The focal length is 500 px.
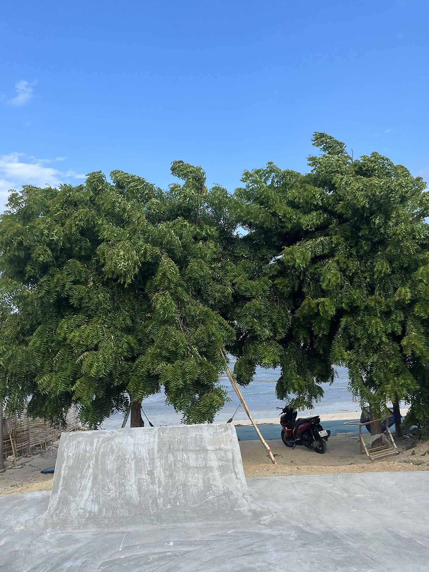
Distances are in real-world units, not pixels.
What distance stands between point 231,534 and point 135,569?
111 cm

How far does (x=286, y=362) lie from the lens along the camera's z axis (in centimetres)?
993

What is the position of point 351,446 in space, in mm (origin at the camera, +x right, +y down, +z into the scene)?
(3444, 4039, 12662)

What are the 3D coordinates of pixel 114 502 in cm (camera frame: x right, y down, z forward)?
(-115, 248, 561)

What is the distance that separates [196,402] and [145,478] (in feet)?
8.70

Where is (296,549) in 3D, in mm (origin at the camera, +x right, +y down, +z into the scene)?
(735, 2357, 4456)

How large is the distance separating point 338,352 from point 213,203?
375cm

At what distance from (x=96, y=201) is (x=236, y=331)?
3.83 meters

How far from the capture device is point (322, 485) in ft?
20.7

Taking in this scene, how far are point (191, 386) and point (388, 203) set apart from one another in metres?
4.71

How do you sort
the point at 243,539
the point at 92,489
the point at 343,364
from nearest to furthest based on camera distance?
the point at 243,539 → the point at 92,489 → the point at 343,364

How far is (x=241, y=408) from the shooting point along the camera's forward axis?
28.3 meters

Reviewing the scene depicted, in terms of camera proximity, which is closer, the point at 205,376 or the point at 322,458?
the point at 205,376

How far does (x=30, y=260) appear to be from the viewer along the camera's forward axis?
840cm

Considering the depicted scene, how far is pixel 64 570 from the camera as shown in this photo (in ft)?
13.9

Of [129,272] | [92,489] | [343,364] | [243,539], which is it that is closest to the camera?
[243,539]

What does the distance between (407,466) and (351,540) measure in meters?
4.39

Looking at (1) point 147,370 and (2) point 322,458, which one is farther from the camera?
(2) point 322,458

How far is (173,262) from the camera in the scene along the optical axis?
828 cm

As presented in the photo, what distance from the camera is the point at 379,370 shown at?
9.38m

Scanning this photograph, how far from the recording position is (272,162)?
35.7 ft

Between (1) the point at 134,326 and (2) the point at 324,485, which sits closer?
(2) the point at 324,485

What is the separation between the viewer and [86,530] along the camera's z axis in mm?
5222
